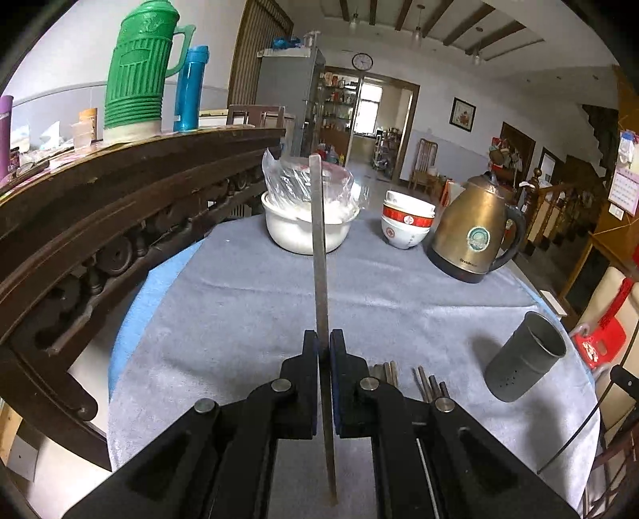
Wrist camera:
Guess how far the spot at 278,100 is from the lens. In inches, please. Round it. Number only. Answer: 86
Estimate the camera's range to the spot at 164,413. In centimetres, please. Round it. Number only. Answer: 16
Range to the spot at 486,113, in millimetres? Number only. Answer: 3048
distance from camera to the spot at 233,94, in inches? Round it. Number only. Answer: 71
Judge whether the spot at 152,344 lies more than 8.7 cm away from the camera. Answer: yes
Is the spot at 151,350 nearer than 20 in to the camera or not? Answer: yes
